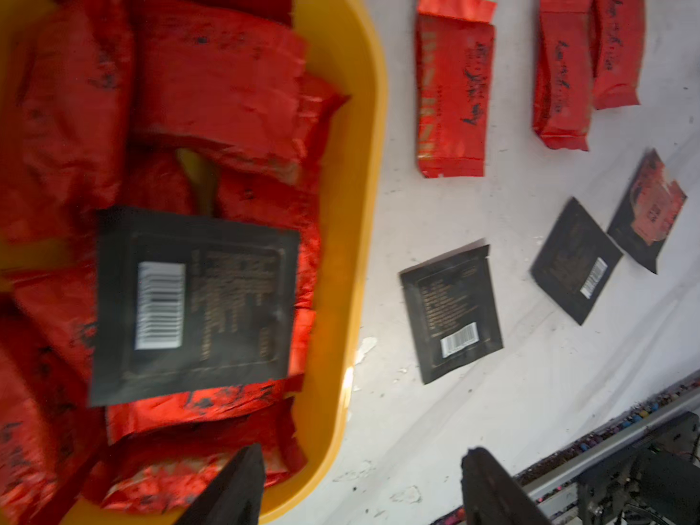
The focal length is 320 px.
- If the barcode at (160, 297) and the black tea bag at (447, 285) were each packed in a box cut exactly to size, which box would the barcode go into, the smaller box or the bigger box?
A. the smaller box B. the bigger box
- A. the smaller box
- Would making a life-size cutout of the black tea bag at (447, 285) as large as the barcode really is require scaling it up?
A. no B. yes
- A. no
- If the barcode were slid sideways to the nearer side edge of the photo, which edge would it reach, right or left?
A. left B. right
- A. left
